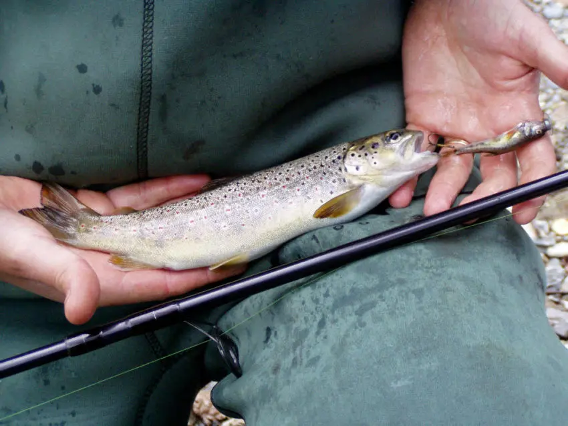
- How far off is the fish lure at pixel (x=501, y=139) from the pebble at pixel (x=554, y=274)?
A: 16.5 inches
B: 10.0 inches
C: 27.4 inches
D: 45.5 inches
- B: 10.0 inches
- Measure point (x=291, y=93) to point (x=327, y=150), straight line.
A: 2.3 inches
B: 1.4 inches
- A: 2.3 inches
- Quick one: the fish lure or the pebble at pixel (x=554, y=274), which is farther out from the camera?
A: the fish lure
B: the pebble
- B: the pebble
- If I'm looking through this camera, how far away is point (x=291, y=93)?
A: 18.5 inches
B: 29.4 inches
C: 74.1 inches
D: 46.6 inches
- A: 18.5 inches
- Guess how far point (x=327, y=150) is from the lens.
A: 33.3 inches
B: 20.1 inches
- B: 20.1 inches
- Where along the depth axis is point (x=260, y=155), counting from the camera?
A: 19.7 inches
B: 59.0 inches
C: 28.4 inches
D: 40.9 inches
- A: 19.7 inches
